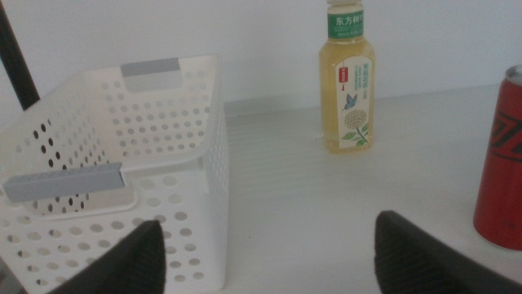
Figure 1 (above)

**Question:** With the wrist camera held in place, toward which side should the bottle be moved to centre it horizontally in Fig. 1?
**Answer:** left

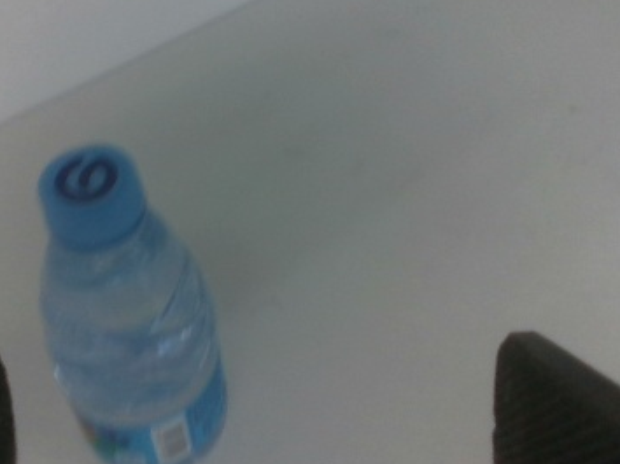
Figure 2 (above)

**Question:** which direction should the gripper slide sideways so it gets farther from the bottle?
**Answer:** right

